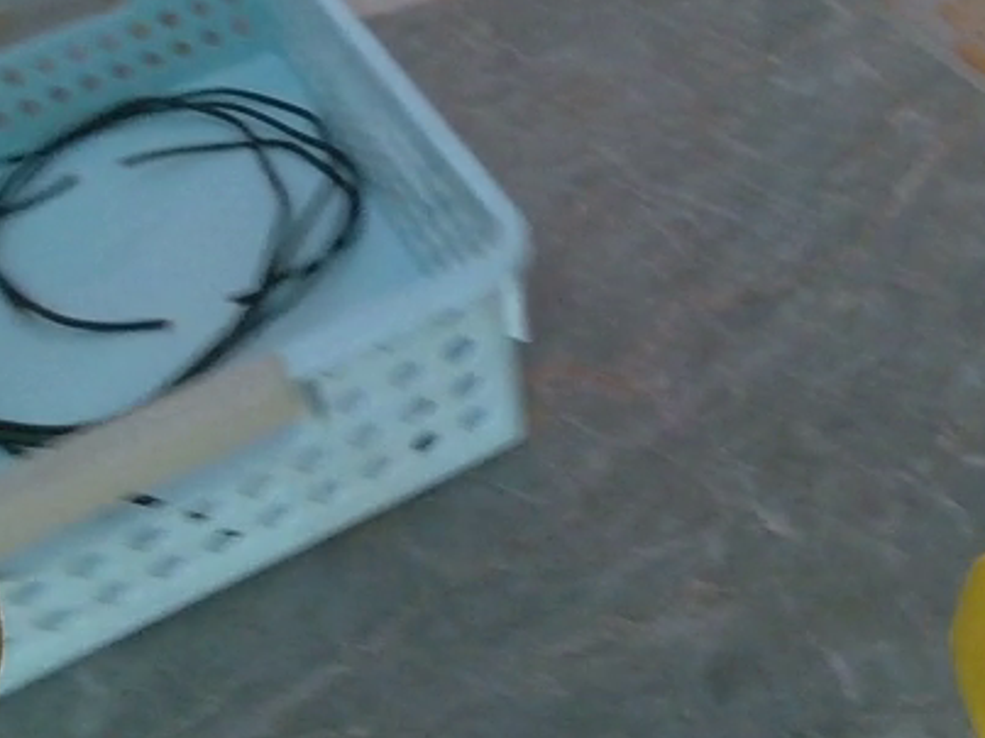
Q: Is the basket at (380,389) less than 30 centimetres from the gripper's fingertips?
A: yes
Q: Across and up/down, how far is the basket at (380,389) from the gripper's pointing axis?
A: left: 2.3 centimetres; down: 6.2 centimetres
